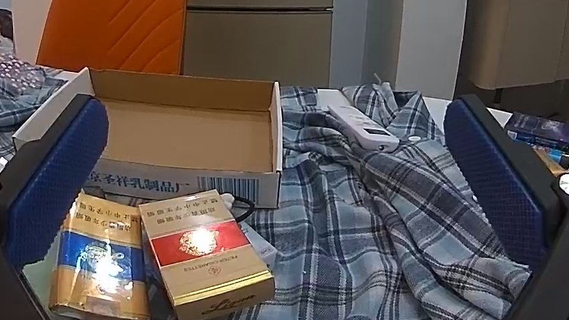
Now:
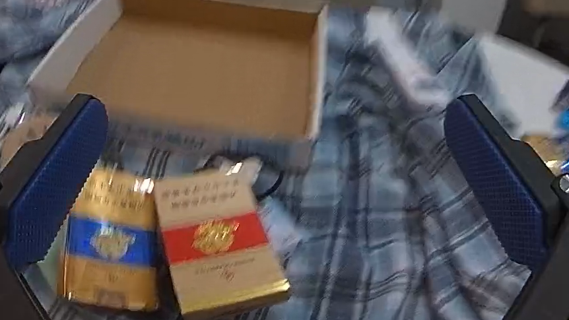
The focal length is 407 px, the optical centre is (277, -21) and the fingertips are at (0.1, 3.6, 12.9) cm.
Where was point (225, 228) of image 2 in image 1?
[208, 234]
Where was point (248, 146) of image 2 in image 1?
[220, 185]
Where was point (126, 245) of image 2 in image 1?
[115, 260]
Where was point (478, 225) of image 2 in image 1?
[442, 227]
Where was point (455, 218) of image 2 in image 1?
[420, 226]
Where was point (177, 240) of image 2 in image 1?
[165, 246]
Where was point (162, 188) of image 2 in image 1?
[147, 209]
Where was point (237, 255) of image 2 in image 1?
[222, 254]
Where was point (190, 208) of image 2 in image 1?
[174, 221]
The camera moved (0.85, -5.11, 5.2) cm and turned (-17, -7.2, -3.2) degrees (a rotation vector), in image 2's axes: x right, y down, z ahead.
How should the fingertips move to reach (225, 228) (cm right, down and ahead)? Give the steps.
Match in image 1: (208, 234)
Lens distortion: large, but it mostly cancels out here
Corrected for the turn = (208, 234) rotated by (17, 7.2, 3.2) degrees = (256, 84)
Parallax in y = 84 − 228 = -144 px
Pixels from centre = 84 − (-21) = 105 px
Depth = (focal length × move down − pixels from centre × move ahead) ÷ parallax = (407 × (-5.11) − 105 × 5.2) ÷ (-144) = (-2079.77 − 546) ÷ (-144) = -2625.77 ÷ (-144) = 18.2 cm
Right of the camera ≈ -2.7 cm
Down from the camera ≈ 13.0 cm
From the fingertips = (right, down, depth) − fingertips = (-2.7, 13.0, 18.2) − (0.1, 3.6, 12.9) = (-2.8, 9.4, 5.3) cm
Would closing now pinch that exact spot? no
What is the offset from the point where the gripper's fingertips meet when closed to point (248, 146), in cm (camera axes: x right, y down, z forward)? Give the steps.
Match in image 1: (220, 185)
Lens distortion: too large to triangulate
Depth by eye ≈ 27.3 cm
Right of the camera ≈ -2.0 cm
Down from the camera ≈ 12.0 cm
From the fingertips = (right, down, depth) − fingertips = (-2.0, 12.0, 27.3) − (0.1, 3.6, 12.9) = (-2.1, 8.4, 14.4) cm
Would closing now pinch that exact spot? no
